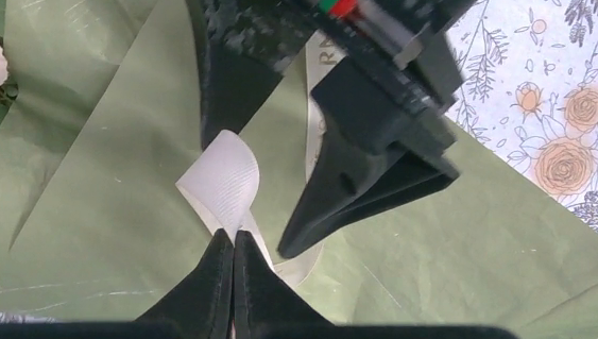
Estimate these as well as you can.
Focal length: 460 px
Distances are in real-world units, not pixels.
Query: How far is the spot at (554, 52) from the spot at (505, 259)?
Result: 6.1 inches
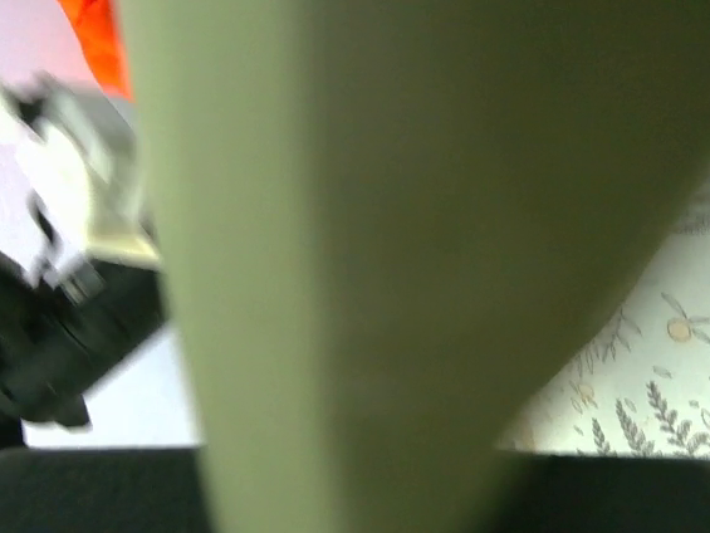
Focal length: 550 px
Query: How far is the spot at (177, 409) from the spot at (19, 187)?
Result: 14.4 inches
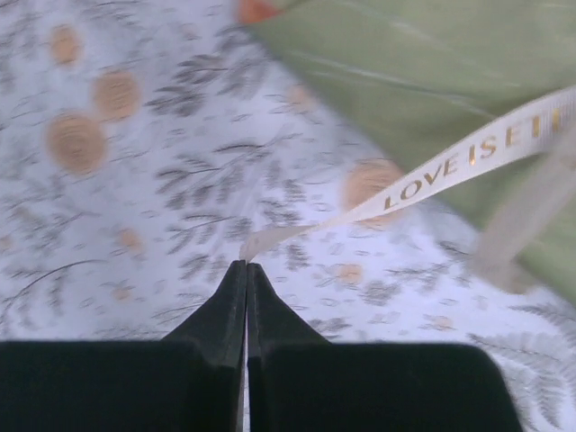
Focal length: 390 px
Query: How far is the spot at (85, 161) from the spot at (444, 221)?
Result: 8.6 inches
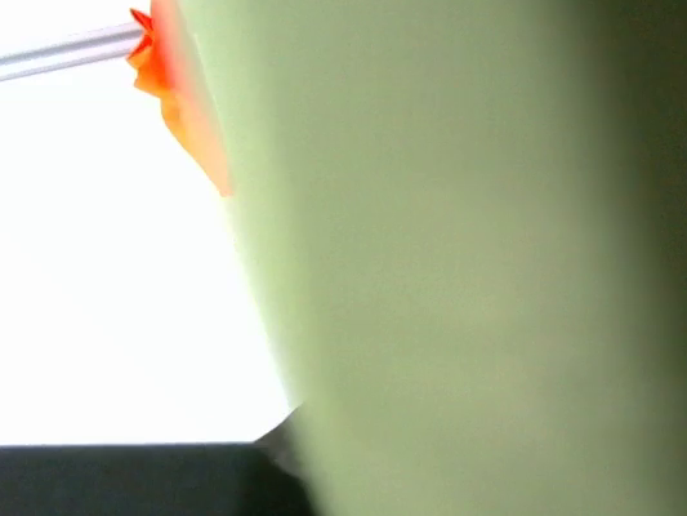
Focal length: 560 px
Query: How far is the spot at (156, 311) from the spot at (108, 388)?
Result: 4.4 inches
